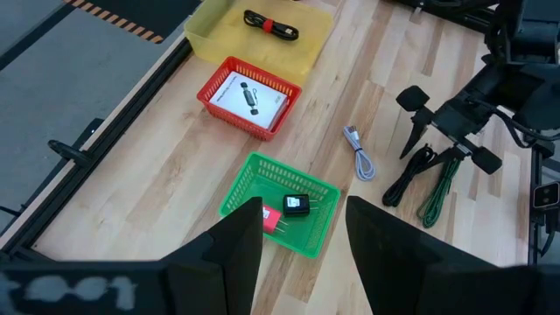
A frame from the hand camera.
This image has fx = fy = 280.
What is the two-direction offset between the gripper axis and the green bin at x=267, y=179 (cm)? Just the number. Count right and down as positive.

(-3.7, 14.1)

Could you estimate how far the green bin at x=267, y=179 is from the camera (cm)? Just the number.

48.4

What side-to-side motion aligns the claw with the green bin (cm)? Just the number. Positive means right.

-3.7

